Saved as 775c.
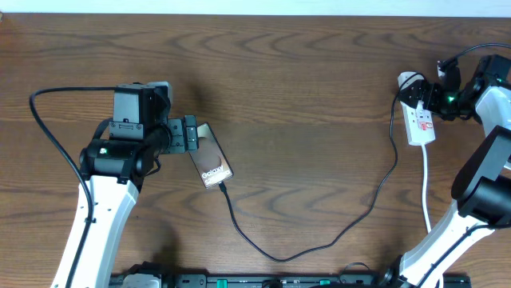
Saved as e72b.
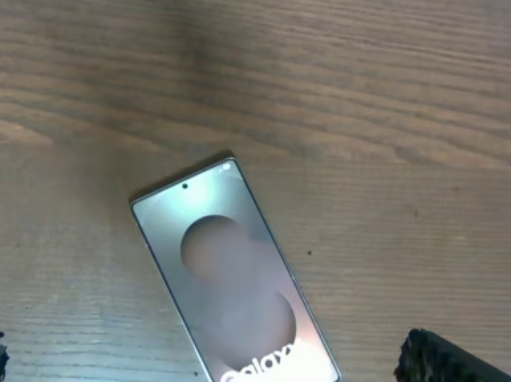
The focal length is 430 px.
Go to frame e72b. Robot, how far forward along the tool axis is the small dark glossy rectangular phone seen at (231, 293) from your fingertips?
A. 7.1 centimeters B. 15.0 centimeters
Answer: B
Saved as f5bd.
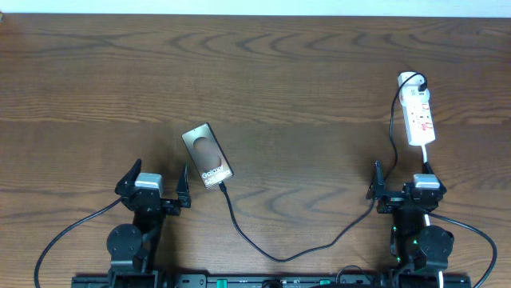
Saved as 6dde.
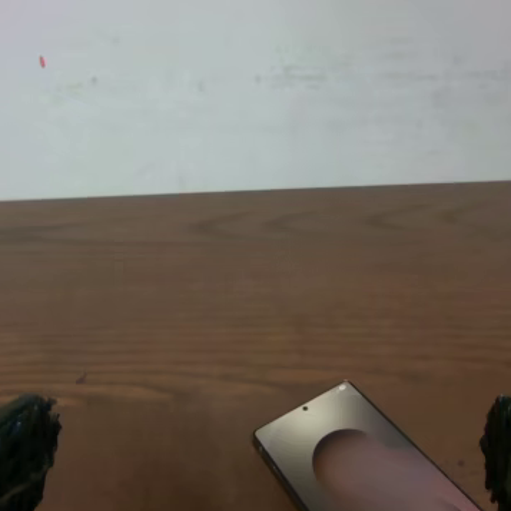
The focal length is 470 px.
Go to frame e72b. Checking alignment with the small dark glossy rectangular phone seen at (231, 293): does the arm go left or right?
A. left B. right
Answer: B
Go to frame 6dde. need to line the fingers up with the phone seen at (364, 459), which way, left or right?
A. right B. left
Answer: A
